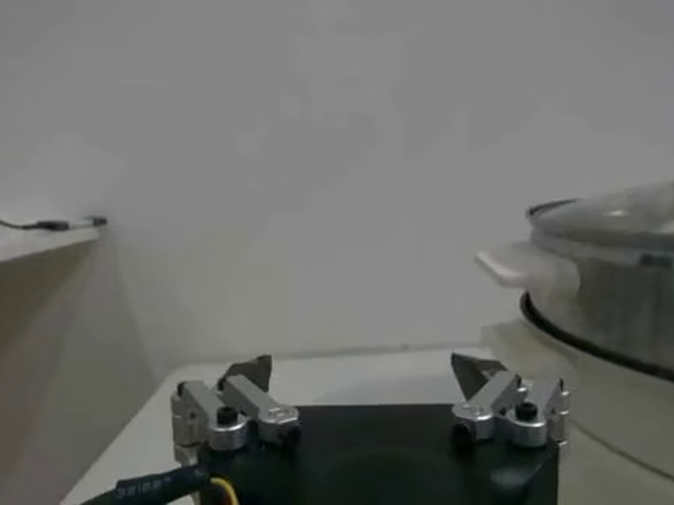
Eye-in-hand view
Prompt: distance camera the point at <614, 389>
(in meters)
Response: Its depth is about 0.242 meters.

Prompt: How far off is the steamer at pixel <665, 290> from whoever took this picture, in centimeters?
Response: The depth is 21.6 centimeters.

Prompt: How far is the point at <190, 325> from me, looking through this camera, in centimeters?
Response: Close to 65.3 centimeters.

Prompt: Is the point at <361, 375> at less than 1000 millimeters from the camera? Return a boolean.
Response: true

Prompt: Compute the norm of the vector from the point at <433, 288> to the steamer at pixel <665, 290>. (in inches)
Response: They're about 16.8 inches apart.

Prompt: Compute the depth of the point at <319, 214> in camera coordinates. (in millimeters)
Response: Roughly 623 millimeters.

